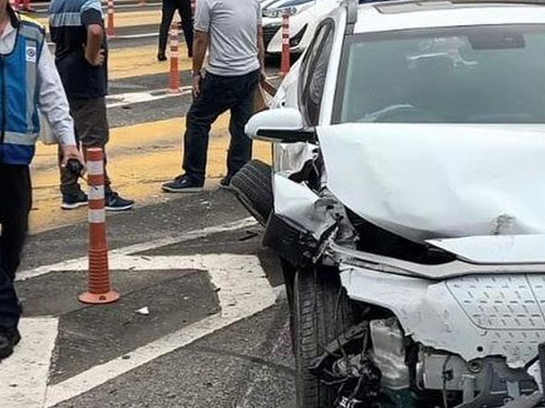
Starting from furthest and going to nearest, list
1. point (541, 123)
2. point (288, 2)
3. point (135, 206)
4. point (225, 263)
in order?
point (288, 2) > point (135, 206) > point (225, 263) > point (541, 123)

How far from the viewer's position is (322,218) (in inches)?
166

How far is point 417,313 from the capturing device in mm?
3651

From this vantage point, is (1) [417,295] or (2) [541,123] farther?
(2) [541,123]

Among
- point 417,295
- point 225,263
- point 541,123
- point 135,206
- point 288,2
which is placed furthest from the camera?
point 288,2

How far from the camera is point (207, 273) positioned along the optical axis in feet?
22.9

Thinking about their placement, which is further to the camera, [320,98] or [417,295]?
[320,98]

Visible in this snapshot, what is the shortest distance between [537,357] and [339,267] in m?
0.74

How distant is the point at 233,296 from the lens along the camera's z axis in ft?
21.5

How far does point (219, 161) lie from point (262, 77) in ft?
4.84

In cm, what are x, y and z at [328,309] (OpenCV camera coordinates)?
(19, 36, 418)

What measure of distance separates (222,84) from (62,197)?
1439 millimetres

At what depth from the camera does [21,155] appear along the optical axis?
215 inches

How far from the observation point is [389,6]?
6.38m

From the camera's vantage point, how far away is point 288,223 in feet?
14.0

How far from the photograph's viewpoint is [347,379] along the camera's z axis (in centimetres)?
391

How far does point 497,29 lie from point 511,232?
1.95m

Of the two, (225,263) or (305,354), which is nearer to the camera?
(305,354)

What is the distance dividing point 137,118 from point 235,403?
789 centimetres

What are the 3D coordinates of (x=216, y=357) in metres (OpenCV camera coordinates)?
(-0.26, 0.71, 5.62)

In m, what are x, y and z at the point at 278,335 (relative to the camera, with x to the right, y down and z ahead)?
(0.03, 0.64, 5.89)

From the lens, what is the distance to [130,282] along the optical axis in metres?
6.81

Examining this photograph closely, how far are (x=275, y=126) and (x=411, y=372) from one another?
177cm
